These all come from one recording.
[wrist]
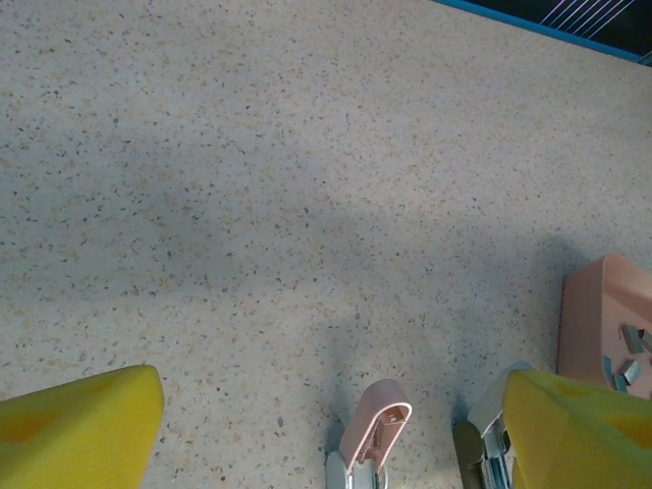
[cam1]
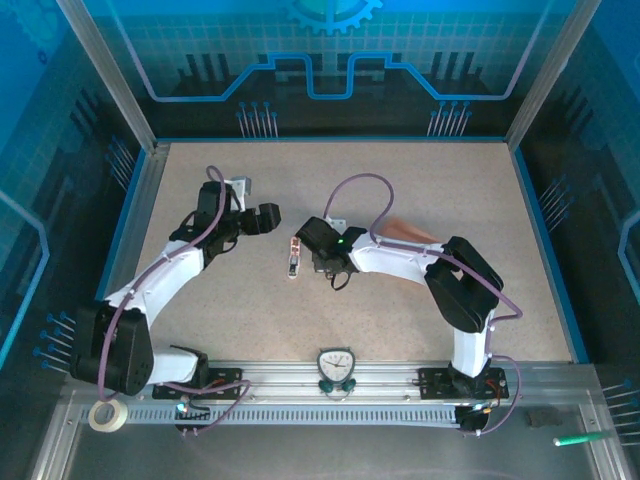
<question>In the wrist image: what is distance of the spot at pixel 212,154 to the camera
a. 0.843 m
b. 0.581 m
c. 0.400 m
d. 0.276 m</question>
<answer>d</answer>
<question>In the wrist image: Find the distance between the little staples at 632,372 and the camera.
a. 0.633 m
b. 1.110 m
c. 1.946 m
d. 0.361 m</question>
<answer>d</answer>
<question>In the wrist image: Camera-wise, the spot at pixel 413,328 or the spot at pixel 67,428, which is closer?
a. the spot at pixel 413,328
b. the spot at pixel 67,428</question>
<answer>b</answer>
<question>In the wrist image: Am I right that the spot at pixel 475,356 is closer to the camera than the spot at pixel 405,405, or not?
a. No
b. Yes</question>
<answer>a</answer>
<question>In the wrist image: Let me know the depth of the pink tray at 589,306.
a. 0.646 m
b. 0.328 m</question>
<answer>b</answer>
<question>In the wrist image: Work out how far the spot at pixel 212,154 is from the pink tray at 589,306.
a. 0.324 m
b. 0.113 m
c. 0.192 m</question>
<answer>a</answer>
